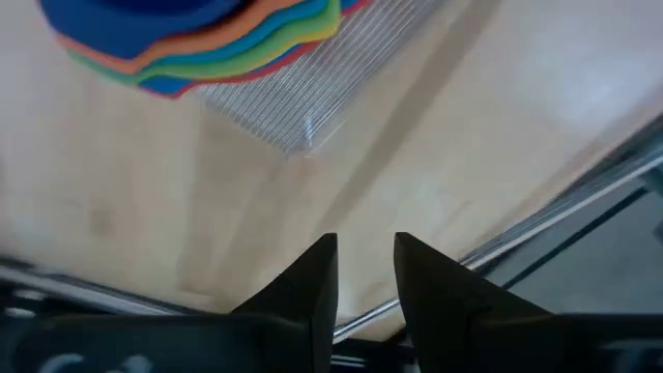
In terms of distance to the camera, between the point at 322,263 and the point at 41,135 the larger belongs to the point at 41,135.
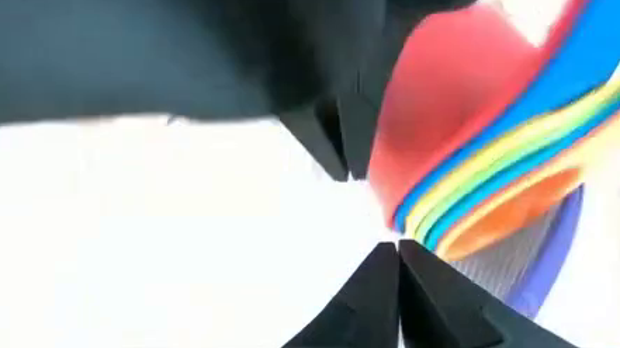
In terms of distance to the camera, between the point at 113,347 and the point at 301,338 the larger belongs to the point at 113,347.
